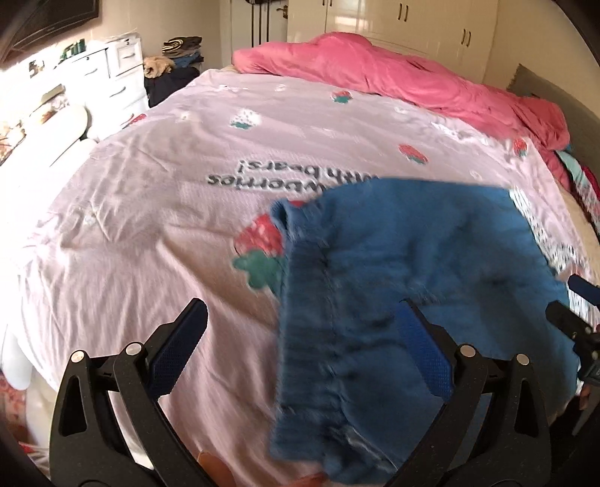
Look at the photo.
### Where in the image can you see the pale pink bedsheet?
(150, 232)

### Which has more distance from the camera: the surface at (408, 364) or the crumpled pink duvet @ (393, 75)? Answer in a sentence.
Of the pair the crumpled pink duvet @ (393, 75) and the surface at (408, 364), the one farther out is the crumpled pink duvet @ (393, 75).

